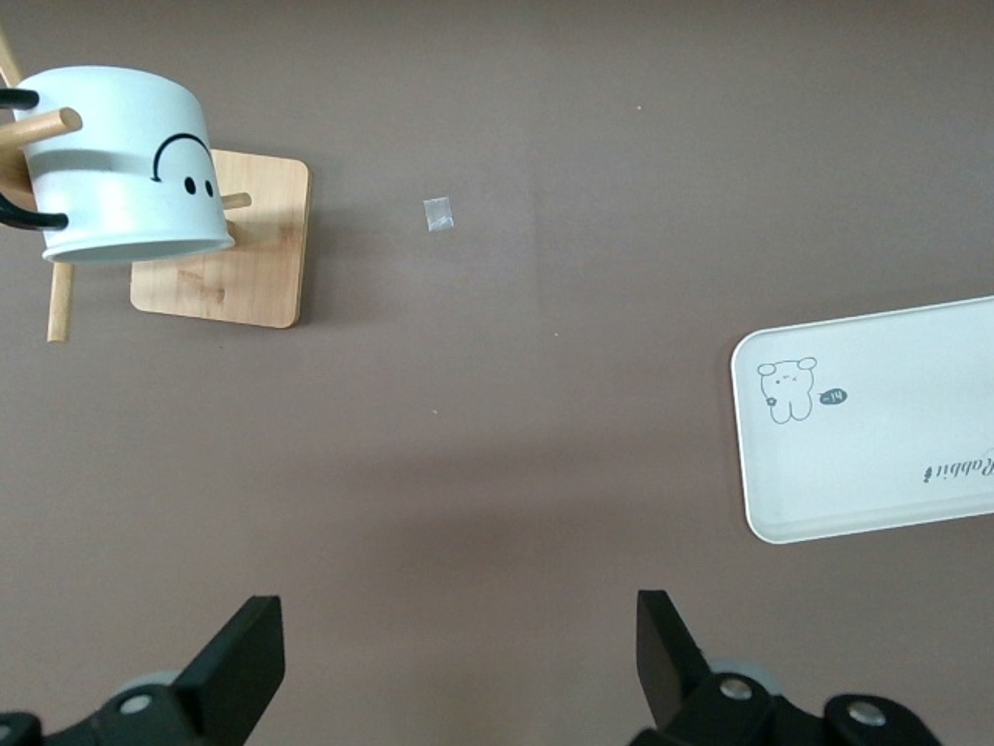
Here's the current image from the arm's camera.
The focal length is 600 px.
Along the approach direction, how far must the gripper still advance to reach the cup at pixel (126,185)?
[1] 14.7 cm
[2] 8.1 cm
1
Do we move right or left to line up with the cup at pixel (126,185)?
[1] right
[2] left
2
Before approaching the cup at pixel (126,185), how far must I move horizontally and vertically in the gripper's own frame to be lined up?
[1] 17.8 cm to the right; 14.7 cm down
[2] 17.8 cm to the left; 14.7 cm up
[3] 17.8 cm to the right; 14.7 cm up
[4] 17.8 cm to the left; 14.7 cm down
2
